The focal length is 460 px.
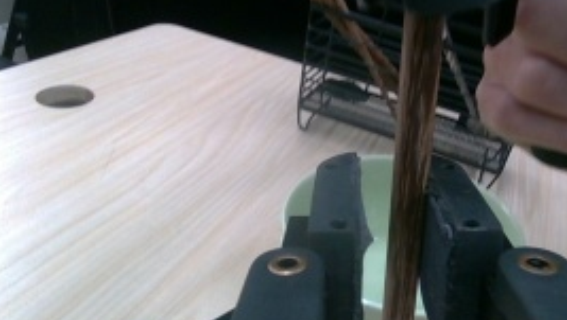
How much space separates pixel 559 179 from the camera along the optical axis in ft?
1.496

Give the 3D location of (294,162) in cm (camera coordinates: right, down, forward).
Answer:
(1.1, 0.2, 42.3)

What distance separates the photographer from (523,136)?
6.05 inches

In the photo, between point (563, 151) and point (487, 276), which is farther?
point (563, 151)

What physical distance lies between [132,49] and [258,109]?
0.197 meters

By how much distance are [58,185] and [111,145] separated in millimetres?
63

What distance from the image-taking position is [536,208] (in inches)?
15.99

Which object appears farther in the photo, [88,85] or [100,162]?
[88,85]

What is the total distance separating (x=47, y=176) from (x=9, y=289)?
0.109 metres

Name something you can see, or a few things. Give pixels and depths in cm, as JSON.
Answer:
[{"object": "chopstick", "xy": [413, 172], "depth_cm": 8.2}]

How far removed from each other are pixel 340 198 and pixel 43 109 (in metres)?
0.433

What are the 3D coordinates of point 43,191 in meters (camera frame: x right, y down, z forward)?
(-0.170, 0.023, 0.353)

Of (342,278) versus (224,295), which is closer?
(342,278)

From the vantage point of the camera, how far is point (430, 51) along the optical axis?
0.244 ft

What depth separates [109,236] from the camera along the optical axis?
0.323 meters

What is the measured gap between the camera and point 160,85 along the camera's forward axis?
517mm

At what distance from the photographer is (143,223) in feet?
1.105

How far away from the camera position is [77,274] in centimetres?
29.4
